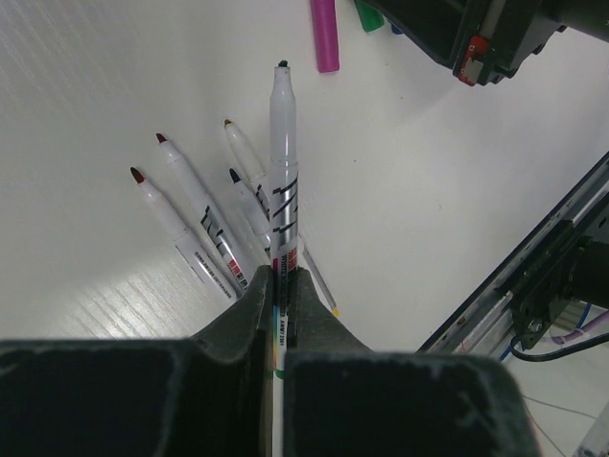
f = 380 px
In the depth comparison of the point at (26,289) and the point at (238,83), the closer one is the point at (26,289).
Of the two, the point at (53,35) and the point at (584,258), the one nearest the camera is the point at (53,35).
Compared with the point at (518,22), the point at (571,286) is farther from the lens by 24.2 centimeters.
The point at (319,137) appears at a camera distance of 20.5 centimeters.
